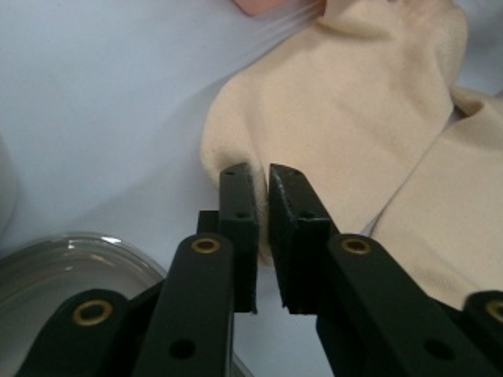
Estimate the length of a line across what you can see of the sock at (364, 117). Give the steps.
Physical span ≈ 8.2 cm
Edge pixels: (275, 48), (418, 159)
Span in pixels = √((418 - 275)² + (159 - 48)²) = 181 px
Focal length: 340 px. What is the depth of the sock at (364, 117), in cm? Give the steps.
Depth = focal length · physical span / span in pixels = 340 · 8.2 / 181 = 15.4 cm
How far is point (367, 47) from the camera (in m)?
0.167
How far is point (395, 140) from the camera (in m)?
0.147
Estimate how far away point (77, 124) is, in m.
0.124
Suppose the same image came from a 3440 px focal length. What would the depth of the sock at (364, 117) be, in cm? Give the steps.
Depth = focal length · physical span / span in pixels = 3440 · 8.2 / 181 = 155.8 cm
